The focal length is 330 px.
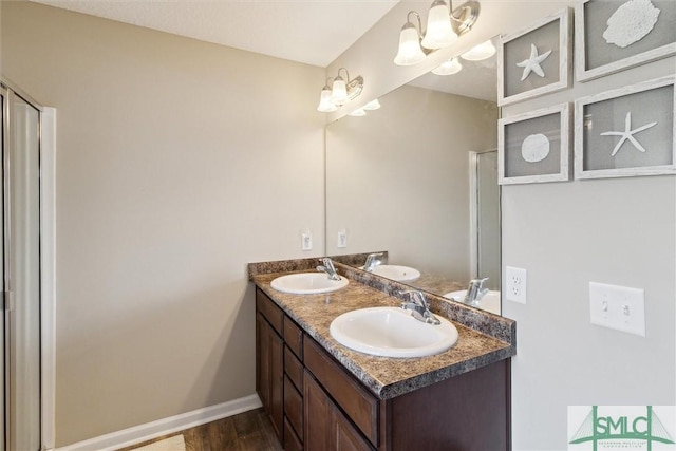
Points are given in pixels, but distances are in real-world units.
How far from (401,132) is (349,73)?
0.72 meters

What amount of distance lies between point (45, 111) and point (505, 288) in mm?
2396

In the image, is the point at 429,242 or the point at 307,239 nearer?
the point at 429,242

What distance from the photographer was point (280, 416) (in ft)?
5.72

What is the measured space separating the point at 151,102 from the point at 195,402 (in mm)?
1918

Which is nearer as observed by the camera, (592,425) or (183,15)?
(592,425)

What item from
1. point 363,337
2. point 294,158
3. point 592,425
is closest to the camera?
point 592,425

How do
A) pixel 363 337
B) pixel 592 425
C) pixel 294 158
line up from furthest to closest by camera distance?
pixel 294 158 → pixel 363 337 → pixel 592 425

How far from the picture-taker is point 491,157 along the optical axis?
1.26 meters

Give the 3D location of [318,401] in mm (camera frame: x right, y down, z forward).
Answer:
(-76, 690, 1274)

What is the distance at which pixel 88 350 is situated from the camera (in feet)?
6.11

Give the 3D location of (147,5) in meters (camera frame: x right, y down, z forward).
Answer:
(-1.03, -1.18, 1.75)

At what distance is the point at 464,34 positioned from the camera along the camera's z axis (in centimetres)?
136

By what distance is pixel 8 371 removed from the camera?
59.1 inches

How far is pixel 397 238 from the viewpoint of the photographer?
6.20 feet

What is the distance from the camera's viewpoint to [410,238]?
5.85ft

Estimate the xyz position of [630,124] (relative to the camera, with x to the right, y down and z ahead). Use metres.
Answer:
(0.77, -0.27, 0.86)

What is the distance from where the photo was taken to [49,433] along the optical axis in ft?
5.86

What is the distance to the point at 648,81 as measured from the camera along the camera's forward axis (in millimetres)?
816

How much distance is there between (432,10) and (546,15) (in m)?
0.47

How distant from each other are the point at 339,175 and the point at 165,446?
201 cm

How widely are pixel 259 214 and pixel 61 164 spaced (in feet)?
3.65
